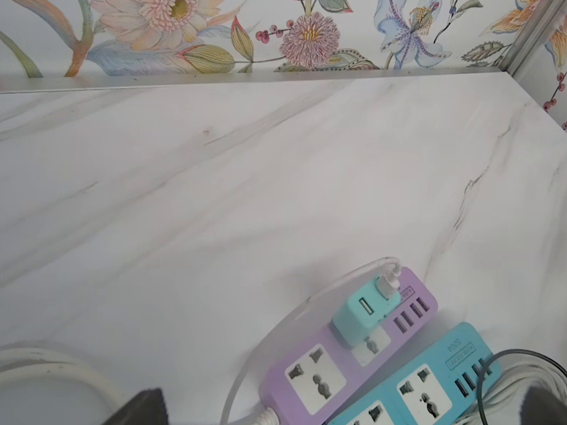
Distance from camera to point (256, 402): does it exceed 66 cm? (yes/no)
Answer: No
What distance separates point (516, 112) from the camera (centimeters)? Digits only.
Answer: 57.5
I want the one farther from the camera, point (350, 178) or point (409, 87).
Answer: point (409, 87)
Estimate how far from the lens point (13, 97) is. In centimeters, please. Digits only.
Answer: 40.6
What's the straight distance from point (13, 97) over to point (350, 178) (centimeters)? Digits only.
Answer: 34.3
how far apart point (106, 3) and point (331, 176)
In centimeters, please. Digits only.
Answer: 28.8
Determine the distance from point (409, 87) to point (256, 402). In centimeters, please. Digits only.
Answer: 47.3
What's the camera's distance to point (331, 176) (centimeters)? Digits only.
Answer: 41.6
